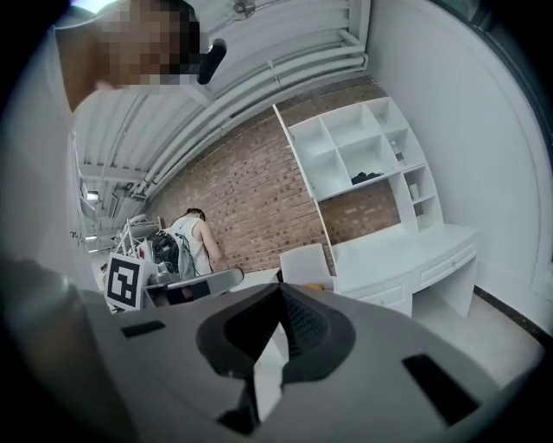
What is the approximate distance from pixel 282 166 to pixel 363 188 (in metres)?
0.83

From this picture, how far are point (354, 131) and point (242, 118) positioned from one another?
1.32m

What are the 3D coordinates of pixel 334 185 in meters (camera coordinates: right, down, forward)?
(0.497, -0.310, 1.096)

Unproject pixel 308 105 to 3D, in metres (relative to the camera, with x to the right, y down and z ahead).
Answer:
(0.325, -1.286, 1.178)

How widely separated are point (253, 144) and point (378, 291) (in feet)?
5.66

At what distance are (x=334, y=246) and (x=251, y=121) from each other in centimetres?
171.0

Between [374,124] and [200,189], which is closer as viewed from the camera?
[374,124]

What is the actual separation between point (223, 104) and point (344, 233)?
1784mm

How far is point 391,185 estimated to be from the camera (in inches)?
35.90

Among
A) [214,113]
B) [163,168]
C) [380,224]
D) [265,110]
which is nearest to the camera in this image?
[380,224]

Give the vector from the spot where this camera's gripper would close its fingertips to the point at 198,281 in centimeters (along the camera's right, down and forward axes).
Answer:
(-10.0, 2.9, 4.2)

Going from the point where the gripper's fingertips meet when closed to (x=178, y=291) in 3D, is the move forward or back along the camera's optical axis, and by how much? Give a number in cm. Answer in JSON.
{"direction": "forward", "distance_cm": 2.3}

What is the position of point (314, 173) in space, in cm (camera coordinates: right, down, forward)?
(32.8, -42.9, 113.8)

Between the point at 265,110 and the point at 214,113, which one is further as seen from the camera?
the point at 265,110

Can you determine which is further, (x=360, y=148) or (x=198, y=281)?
(x=360, y=148)

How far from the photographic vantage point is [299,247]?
1.30m

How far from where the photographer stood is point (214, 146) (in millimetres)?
1558

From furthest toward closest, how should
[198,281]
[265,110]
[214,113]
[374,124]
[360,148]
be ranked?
[265,110]
[214,113]
[360,148]
[374,124]
[198,281]

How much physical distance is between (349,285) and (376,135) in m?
1.07

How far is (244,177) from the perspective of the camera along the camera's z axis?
4.737 feet

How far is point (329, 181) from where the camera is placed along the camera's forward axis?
110.6cm

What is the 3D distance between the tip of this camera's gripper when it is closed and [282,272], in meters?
1.24

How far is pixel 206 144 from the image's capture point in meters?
1.60

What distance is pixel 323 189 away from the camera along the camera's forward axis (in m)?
1.13

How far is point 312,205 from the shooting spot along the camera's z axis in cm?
124.8

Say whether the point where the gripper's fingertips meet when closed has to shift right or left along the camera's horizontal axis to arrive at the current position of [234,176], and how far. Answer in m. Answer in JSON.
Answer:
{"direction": "left", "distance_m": 0.528}

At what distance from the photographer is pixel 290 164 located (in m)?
1.28
